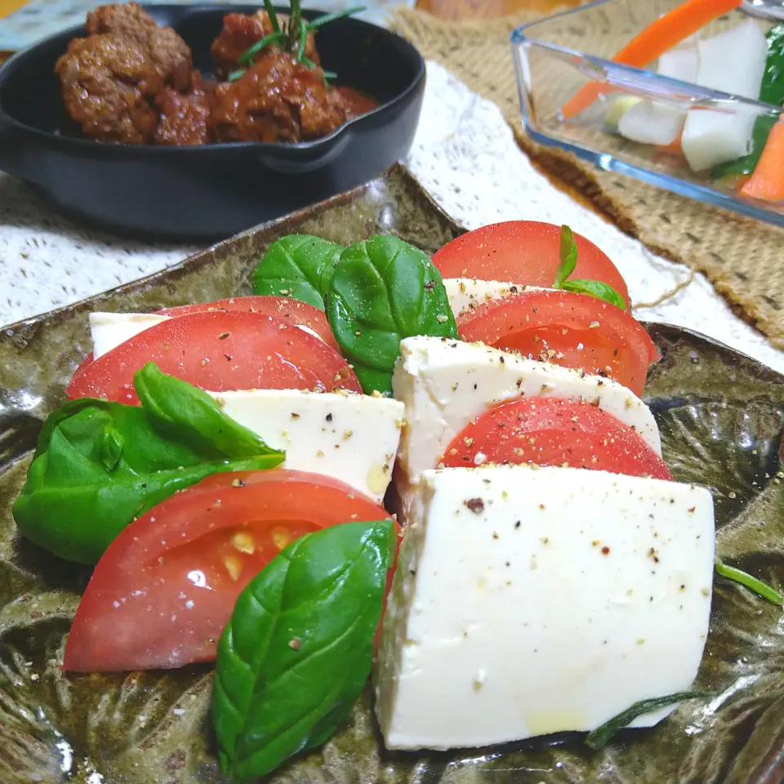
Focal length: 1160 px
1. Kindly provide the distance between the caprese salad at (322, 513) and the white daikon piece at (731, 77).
27.7 centimeters
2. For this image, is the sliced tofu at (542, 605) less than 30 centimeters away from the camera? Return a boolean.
True
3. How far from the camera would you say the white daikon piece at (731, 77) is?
41.1 centimeters
